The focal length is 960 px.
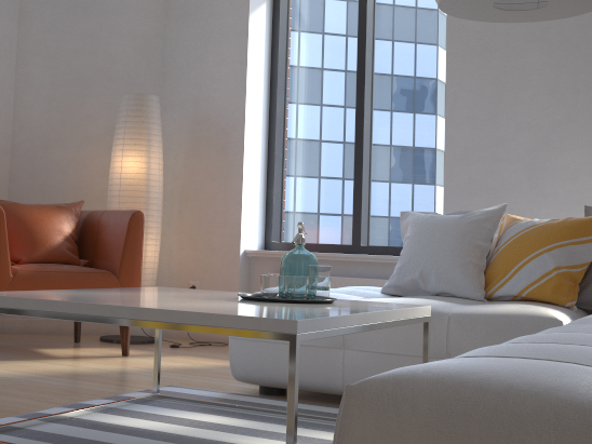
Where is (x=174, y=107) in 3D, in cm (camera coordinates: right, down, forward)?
(-82, -77, 639)

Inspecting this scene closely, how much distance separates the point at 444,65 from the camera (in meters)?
6.12

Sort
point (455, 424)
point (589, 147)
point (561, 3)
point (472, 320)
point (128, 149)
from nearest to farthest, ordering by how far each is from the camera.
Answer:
point (455, 424)
point (561, 3)
point (472, 320)
point (589, 147)
point (128, 149)

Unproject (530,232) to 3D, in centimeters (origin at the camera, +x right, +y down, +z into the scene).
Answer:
(100, 4, 426)

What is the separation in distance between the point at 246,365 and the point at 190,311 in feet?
5.27

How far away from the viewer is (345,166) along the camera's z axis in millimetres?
6369

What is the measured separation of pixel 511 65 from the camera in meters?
5.48

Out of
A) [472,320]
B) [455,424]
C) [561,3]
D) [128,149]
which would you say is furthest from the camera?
[128,149]

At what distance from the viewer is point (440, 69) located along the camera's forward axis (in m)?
6.13

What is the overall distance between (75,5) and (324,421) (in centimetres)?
385

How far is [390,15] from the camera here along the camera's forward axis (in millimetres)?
6277

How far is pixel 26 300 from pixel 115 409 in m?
0.89

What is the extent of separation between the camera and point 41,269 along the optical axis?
4.91m

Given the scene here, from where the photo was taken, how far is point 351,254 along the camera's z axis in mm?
5890

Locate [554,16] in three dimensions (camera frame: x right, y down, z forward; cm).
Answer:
(90, -72, 342)

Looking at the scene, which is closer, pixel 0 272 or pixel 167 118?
pixel 0 272

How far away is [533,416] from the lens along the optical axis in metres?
1.45

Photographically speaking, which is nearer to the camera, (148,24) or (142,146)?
(142,146)

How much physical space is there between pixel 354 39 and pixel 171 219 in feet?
5.62

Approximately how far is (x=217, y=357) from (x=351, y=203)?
1.52 metres

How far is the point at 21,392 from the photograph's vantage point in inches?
149

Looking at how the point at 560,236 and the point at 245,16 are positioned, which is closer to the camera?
the point at 560,236

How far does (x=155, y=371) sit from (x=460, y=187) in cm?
247
